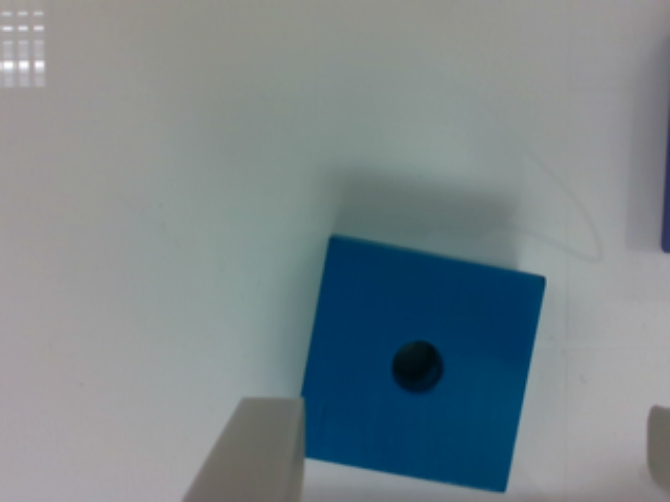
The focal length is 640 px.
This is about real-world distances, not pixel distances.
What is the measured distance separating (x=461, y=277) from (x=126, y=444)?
139 mm

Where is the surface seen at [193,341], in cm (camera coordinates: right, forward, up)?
(-5.3, 23.8, -3.4)

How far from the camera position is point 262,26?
0.758ft

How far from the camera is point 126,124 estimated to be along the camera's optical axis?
9.18 inches

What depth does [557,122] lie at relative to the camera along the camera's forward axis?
0.769ft

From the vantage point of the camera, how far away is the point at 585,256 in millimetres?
238

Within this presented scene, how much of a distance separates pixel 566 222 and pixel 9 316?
207 mm

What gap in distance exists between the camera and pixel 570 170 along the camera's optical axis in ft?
0.773

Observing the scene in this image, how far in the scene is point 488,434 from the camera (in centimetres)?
22.1

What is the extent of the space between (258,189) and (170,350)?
0.068m

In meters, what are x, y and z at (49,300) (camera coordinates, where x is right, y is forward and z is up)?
(-0.105, 0.237, -0.018)

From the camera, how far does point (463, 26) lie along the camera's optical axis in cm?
23.2

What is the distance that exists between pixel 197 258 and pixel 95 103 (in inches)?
2.61

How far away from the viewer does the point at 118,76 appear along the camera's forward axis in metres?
0.232

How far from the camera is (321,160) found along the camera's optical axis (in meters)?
0.235

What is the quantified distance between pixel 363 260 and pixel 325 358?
36 millimetres

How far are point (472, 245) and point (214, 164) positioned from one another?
99 millimetres

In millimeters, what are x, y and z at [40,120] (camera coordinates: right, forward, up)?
(-106, 233, 47)
